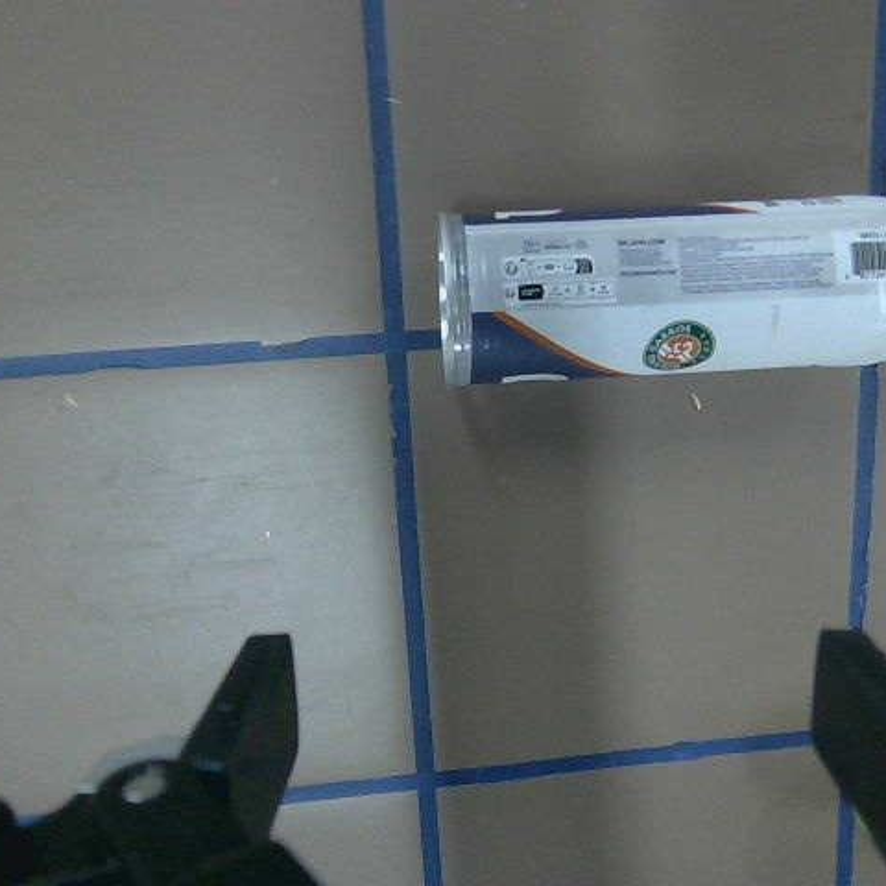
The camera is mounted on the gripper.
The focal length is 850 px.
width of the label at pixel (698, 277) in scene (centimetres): 2.1
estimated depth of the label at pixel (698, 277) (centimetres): 31.5
